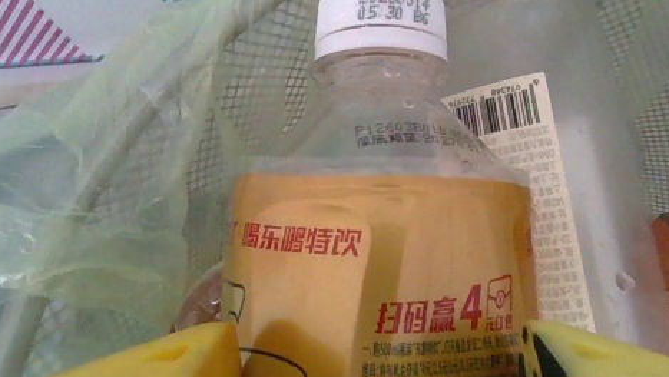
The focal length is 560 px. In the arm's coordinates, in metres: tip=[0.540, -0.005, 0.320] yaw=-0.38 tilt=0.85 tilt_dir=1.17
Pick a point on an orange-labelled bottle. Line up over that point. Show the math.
Orange-labelled bottle: at (377, 267)
Where the gripper would land: (379, 352)
Error right in the picture ≈ -0.001 m
Error up in the picture ≈ 0.013 m
Picture right, in the arm's axes = (cos(yaw), sin(yaw)) = (cos(-0.38), sin(-0.38)) = (0.929, -0.371)
Picture up, in the arm's axes = (-sin(yaw), cos(yaw)) = (0.371, 0.929)
Move = error right × picture right + error up × picture up = -0.001 × (0.929, -0.371) + 0.013 × (0.371, 0.929) = (0.004, 0.012) m
Target = tip + move = (0.540, -0.005) + (0.004, 0.012) = (0.544, 0.007) m
Length of the move = √(0.004² + 0.012²) = 0.013 m
Already lined up (within 0.02 m)? 0.013 < 0.02, so yes
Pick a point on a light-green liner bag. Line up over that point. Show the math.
Light-green liner bag: at (47, 224)
Where the gripper would land: (379, 352)
Error right in the picture ≈ -0.070 m
Error up in the picture ≈ 0.027 m
Picture right, in the arm's axes = (cos(yaw), sin(yaw)) = (cos(-0.38), sin(-0.38)) = (0.929, -0.371)
Picture up, in the arm's axes = (-sin(yaw), cos(yaw)) = (0.371, 0.929)
Move = error right × picture right + error up × picture up = -0.070 × (0.929, -0.371) + 0.027 × (0.371, 0.929) = (-0.055, 0.051) m
Target = tip + move = (0.540, -0.005) + (-0.055, 0.051) = (0.485, 0.046) m
Length of the move = √((-0.055)² + 0.051²) = 0.075 m
Already lined up (within 0.02 m)? 0.075 ≥ 0.02, so no
